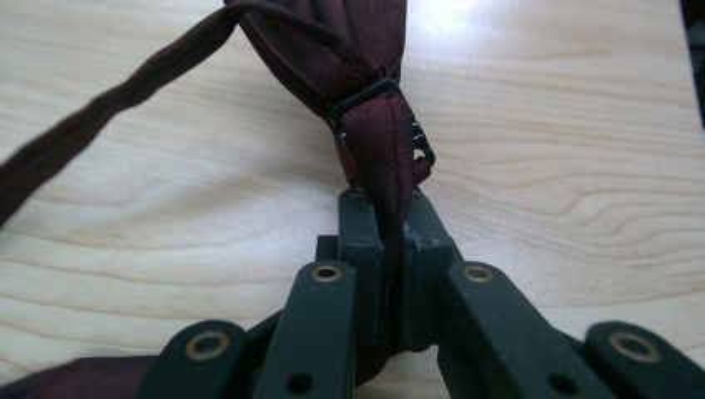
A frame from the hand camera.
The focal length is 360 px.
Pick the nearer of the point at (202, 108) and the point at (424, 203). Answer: The point at (424, 203)
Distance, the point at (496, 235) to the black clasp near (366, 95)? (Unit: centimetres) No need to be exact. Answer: Roughly 7 cm
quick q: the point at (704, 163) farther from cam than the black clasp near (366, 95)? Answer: Yes
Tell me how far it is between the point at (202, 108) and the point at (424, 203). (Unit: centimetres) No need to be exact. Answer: Roughly 10 cm
